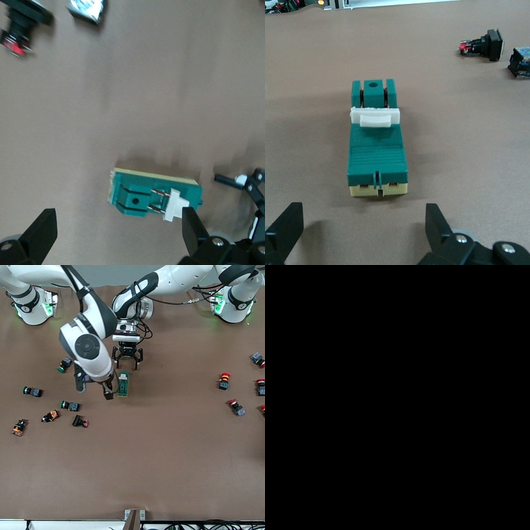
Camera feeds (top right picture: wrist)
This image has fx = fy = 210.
| width of the switch at pixel (377, 149) | 0.042 m. |
| sensor-to-switch at pixel (377, 149) distance | 0.165 m. |
